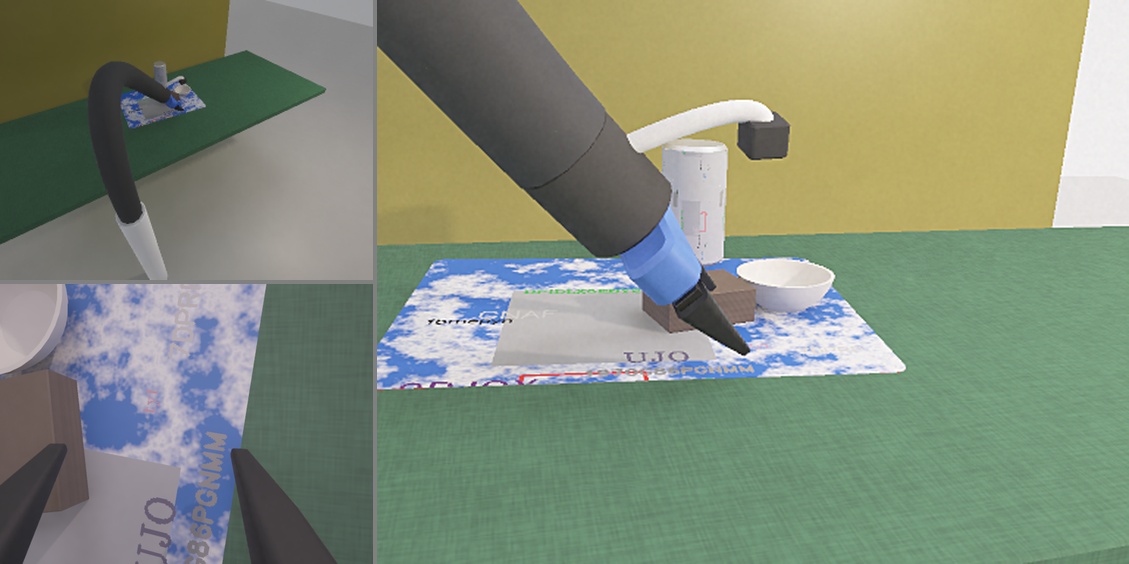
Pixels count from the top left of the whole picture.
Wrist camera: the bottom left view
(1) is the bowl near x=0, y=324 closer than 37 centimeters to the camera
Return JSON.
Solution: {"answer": true}
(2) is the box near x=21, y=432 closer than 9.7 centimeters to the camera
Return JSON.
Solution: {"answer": false}
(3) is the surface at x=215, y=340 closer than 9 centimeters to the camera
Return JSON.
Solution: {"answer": false}
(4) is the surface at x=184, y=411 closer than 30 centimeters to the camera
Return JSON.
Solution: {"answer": true}
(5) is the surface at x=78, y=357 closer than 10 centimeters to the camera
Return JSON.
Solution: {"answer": false}
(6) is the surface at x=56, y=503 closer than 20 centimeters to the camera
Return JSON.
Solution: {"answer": true}
